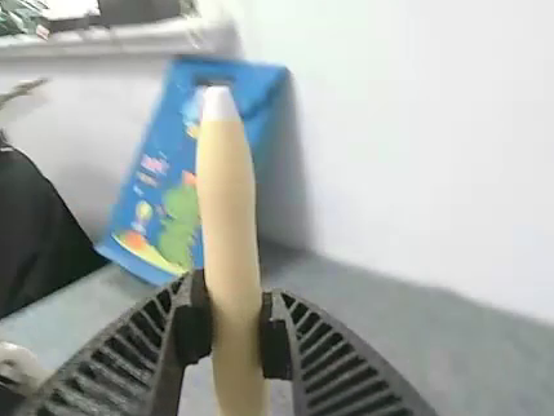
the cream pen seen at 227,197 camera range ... 11 centimetres
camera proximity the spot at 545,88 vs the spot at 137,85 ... The spot at 545,88
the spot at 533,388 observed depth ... 44 centimetres
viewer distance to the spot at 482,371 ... 46 centimetres
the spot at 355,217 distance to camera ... 65 centimetres
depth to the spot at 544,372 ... 45 centimetres
